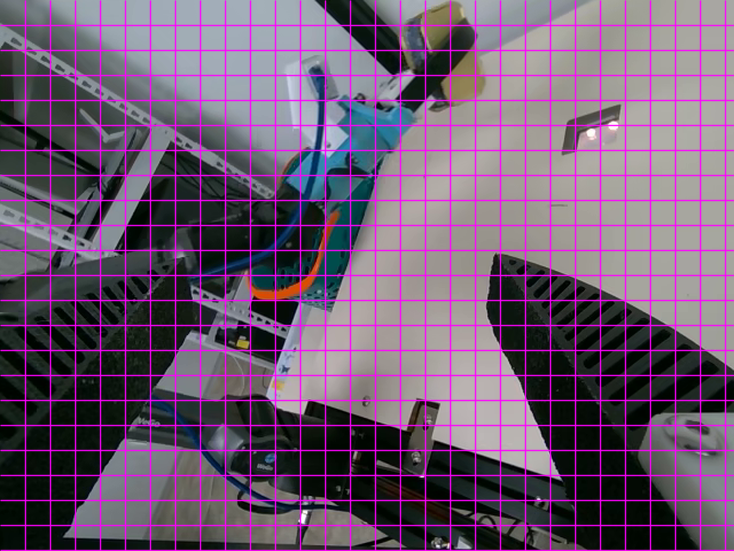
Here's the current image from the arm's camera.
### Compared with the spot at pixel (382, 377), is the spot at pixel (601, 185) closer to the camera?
yes

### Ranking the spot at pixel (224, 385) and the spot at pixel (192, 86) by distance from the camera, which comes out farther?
the spot at pixel (224, 385)

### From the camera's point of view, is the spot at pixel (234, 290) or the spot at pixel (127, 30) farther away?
the spot at pixel (234, 290)

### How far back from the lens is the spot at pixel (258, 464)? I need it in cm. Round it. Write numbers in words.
fifty-one centimetres

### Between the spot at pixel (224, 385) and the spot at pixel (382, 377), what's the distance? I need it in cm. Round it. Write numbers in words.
two hundred thirty-four centimetres

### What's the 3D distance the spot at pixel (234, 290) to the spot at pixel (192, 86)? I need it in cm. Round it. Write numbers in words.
fifty-eight centimetres

